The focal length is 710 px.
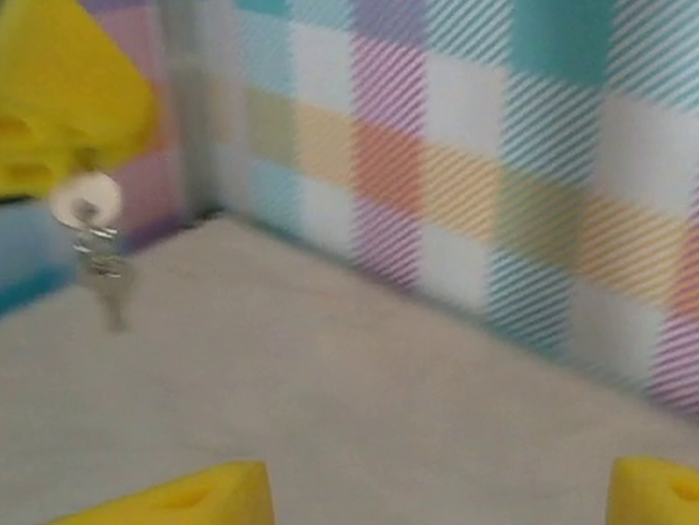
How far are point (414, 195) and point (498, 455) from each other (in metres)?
0.28

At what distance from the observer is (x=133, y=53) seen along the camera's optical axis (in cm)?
82.0

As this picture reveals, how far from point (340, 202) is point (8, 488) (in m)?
0.41

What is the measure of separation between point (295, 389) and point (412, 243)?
208mm

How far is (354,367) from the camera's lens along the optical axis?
655 millimetres

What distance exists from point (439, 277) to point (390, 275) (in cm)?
6.9

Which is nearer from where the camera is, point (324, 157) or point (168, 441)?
point (168, 441)

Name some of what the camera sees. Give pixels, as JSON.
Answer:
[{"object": "key", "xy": [105, 286]}]

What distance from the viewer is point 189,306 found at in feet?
2.44

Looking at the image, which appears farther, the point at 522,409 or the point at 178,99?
the point at 178,99

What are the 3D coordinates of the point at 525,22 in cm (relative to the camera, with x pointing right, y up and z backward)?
(14.4, 19.6, -55.6)

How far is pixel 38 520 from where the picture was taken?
0.53 meters

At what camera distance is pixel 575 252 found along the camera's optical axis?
0.61 meters

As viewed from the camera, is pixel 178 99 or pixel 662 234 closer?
pixel 662 234

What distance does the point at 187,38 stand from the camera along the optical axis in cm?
84.1

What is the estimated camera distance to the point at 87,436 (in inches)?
23.49

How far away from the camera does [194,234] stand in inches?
34.23

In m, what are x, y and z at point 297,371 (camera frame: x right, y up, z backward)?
(-0.045, -0.098, -0.653)
